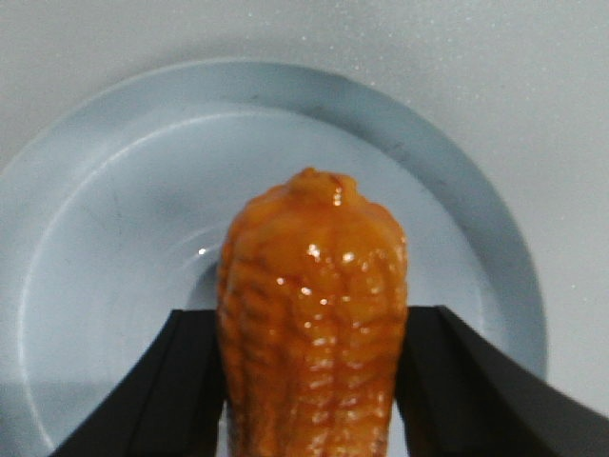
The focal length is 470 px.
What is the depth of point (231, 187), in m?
0.154
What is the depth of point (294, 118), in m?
0.151
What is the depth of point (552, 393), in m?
0.078
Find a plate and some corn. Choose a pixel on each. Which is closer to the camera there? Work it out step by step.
Plate: pixel (119, 202), depth ≈ 15.3 cm
Corn: pixel (314, 311), depth ≈ 8.9 cm
Comparison: 8.9 < 15.3
Closer to the camera: corn
